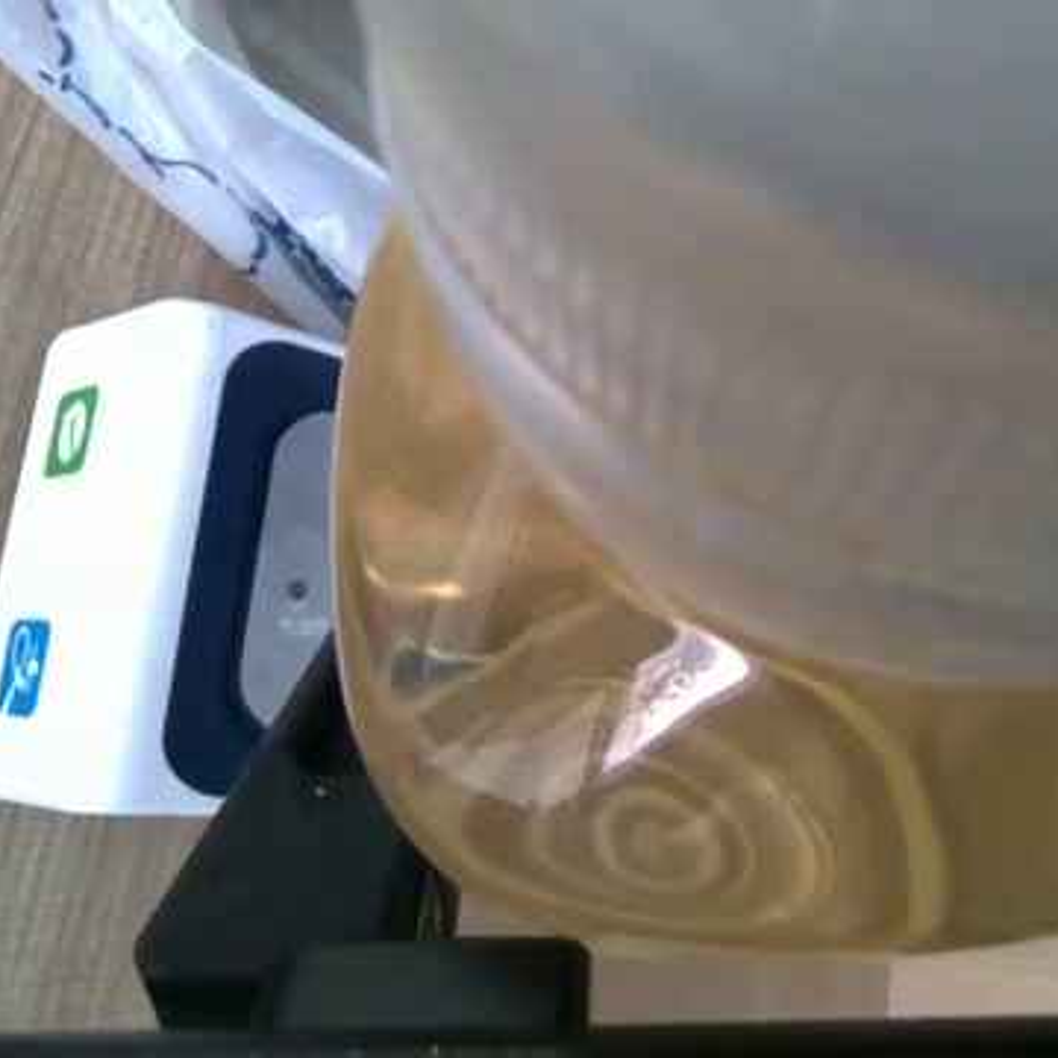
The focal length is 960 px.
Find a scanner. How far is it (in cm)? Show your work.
Pixel: (151, 603)
Edge pixels: (118, 814), (225, 308)
Span in pixels = √((225 − 118)² + (814 − 308)²) = 517 px
Real span ≈ 9.4 cm
Distance from the camera = focal length × real span ÷ span in pixels = 960 × 9.4 ÷ 517 = 17.5 cm
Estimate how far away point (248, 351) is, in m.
0.18
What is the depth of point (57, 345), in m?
0.20
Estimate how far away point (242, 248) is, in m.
0.22
